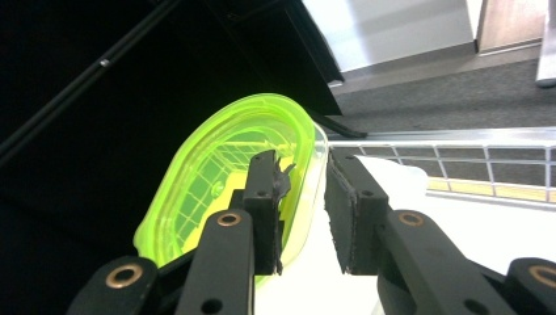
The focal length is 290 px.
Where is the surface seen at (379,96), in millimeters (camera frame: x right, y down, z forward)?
(580, -345, 1618)

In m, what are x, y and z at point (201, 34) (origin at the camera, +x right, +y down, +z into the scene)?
(-0.309, -0.496, 1.151)

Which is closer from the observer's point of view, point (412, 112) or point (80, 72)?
point (80, 72)

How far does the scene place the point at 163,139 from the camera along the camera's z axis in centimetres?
113.3

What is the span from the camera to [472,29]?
1.376 meters

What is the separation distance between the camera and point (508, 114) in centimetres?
114.5

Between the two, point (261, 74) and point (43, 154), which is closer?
point (43, 154)

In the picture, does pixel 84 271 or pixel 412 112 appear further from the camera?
pixel 412 112

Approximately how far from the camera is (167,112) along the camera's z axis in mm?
1129

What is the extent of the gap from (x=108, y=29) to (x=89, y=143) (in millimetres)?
393

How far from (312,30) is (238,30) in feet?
2.015

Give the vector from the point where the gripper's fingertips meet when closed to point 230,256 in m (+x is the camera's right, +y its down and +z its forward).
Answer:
(-0.019, 0.014, -0.052)

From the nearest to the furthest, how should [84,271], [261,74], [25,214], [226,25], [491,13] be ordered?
[25,214] < [84,271] < [226,25] < [261,74] < [491,13]

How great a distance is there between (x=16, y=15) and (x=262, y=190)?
111.5cm

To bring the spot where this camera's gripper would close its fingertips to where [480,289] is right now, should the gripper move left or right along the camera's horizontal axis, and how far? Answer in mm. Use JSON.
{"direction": "right", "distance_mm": 28}

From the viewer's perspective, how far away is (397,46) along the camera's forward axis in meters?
1.586

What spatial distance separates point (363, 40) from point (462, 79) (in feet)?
1.852

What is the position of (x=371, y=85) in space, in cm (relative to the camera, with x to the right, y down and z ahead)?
(56.8, -42.9, 171.6)

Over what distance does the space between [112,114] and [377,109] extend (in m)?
1.270

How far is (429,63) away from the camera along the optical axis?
1.567 meters

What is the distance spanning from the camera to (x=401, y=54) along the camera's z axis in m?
1.613

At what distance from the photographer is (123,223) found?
41.97 inches

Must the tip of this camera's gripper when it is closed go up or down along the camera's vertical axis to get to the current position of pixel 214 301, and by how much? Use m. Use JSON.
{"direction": "down", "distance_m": 0.019}

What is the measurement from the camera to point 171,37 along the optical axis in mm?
1096

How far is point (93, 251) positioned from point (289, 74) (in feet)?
3.444

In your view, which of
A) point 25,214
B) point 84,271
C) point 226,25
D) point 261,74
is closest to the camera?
point 25,214

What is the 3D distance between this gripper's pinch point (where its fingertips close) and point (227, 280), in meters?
0.063
